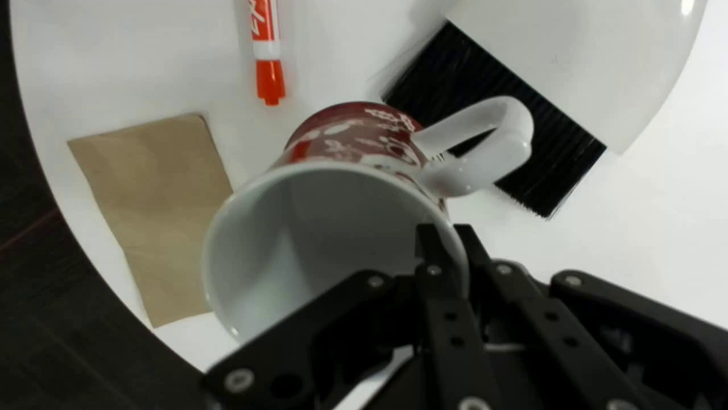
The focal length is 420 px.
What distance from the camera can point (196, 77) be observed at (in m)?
0.281

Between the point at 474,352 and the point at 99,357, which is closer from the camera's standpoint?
the point at 474,352

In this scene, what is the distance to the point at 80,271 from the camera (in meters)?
1.224

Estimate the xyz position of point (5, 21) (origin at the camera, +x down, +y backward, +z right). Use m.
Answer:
(-0.408, -0.924, -0.798)

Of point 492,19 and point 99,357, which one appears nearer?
point 492,19

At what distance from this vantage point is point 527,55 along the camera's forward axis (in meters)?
0.244

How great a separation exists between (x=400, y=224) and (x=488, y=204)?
0.411 ft

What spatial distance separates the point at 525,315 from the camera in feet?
0.319

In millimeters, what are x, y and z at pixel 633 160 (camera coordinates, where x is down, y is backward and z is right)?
(-32, -295, 187)

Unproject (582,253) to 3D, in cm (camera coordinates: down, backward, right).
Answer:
(3.7, -32.8, 16.9)

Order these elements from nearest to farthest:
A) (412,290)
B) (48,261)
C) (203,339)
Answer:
(412,290) → (203,339) → (48,261)

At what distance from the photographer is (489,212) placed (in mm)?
316

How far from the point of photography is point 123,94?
28.7cm

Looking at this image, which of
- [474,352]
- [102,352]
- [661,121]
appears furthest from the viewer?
[102,352]

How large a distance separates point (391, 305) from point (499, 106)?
3.21 inches

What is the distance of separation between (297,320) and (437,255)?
0.179 feet

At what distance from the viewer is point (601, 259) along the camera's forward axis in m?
0.330

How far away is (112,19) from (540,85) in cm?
27.1

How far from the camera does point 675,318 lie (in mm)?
103

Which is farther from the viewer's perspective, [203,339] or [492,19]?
[203,339]

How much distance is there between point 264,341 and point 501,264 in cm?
7.6

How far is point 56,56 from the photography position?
276 mm

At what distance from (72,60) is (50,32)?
0.77 inches
